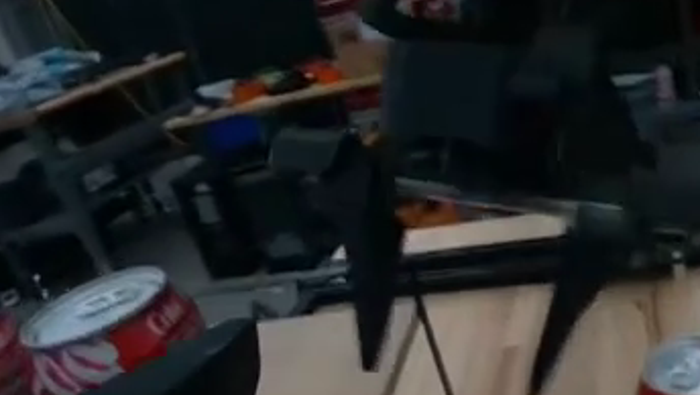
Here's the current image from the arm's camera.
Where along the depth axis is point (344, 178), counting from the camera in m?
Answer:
0.28
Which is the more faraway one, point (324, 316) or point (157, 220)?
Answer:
point (157, 220)
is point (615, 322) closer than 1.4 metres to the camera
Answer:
yes
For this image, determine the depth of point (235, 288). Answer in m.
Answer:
3.30
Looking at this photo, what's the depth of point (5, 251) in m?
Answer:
3.84
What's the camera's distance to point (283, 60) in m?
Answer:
3.99
